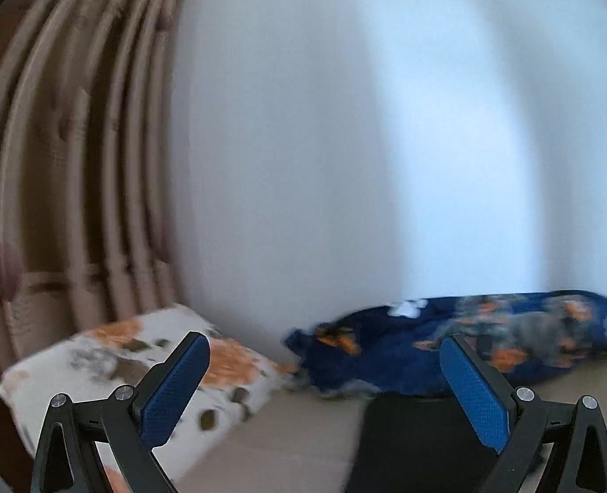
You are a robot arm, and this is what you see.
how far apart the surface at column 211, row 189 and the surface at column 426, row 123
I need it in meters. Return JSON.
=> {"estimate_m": 0.595}
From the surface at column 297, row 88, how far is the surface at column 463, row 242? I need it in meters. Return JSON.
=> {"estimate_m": 0.569}
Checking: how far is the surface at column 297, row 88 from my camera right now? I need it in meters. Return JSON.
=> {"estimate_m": 0.639}
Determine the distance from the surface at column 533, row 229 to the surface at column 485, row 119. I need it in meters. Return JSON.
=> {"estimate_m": 0.291}
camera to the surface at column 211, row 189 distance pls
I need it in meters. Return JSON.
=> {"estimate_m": 0.740}
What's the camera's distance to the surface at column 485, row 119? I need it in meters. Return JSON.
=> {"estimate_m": 0.497}
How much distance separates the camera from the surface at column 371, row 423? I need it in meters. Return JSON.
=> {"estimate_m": 0.422}
